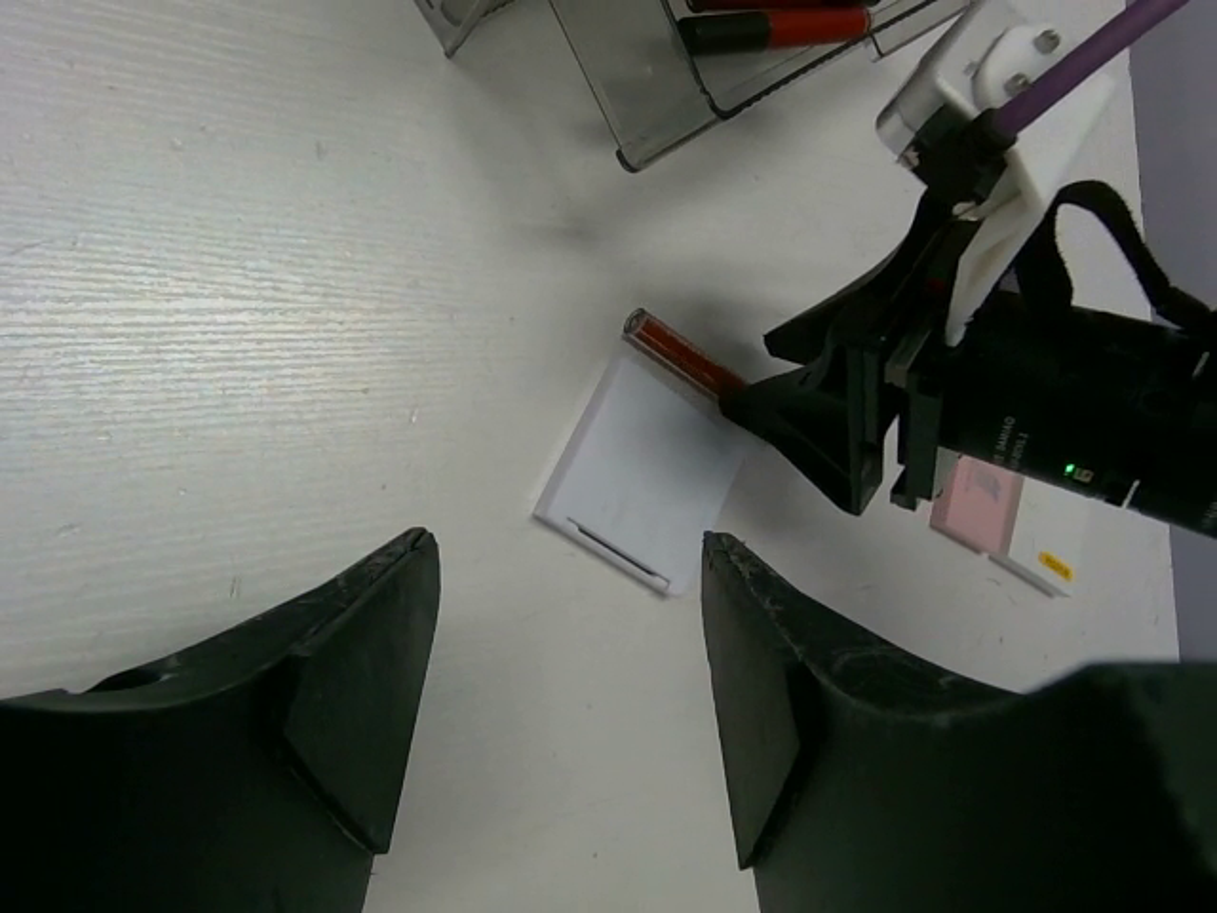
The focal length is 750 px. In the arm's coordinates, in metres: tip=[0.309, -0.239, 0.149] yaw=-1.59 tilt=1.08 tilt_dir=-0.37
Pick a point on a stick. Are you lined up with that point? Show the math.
Stick: pixel (676, 350)
Where the gripper would land if it went straight down: (371, 541)
Gap right in the image ≈ 0.125 m
Gap up in the image ≈ 0.082 m
Image right, in the arm's axes = (cos(yaw), sin(yaw)) = (cos(-1.59), sin(-1.59)) = (-0.019, -1.000)
Image up, in the arm's axes = (-sin(yaw), cos(yaw)) = (1.000, -0.019)
Move = gap right * image right + gap up * image up = 0.125 * (-0.019, -1.000) + 0.082 * (1.000, -0.019) = (0.080, -0.127) m
New position = tip + move = (0.309, -0.239) + (0.080, -0.127) = (0.389, -0.366) m
Length of the move = sqrt(0.080^2 + (-0.127)^2) = 0.150 m
Lined up (within 0.02 m)? 0.150 >= 0.02, so no
